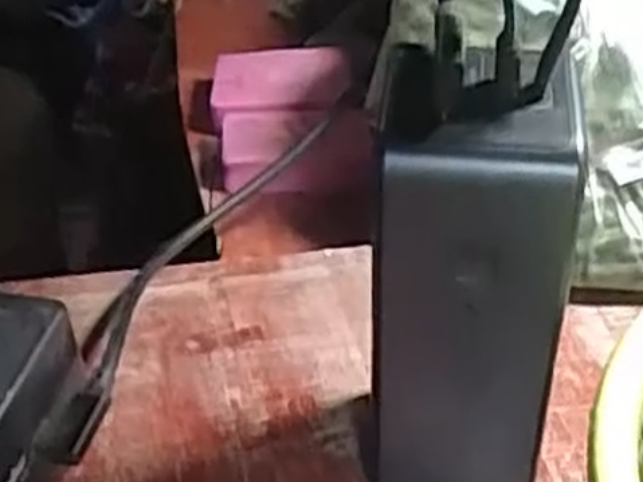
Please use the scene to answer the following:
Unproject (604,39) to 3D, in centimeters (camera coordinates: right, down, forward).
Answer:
(10.0, -7.1, 36.5)

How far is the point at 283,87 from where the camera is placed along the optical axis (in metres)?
0.518

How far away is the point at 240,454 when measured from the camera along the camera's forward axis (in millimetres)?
332

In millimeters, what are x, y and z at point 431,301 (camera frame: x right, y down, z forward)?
(27, 15, 256)

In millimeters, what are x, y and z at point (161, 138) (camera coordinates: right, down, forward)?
(-232, -149, 1576)

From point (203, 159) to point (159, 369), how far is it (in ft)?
0.584

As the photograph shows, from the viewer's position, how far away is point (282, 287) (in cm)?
39.4

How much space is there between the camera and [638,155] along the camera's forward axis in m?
0.371

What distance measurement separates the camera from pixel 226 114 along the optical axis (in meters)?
0.497

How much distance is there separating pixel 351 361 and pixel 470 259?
12.5cm

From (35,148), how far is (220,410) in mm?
1162

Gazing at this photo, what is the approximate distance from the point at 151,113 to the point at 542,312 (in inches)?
52.76

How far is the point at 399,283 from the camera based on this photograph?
255 millimetres

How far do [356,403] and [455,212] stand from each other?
126 mm

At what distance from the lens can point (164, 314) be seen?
381mm

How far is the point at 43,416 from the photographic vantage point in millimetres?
307

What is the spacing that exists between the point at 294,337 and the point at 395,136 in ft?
0.469

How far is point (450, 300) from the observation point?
254mm
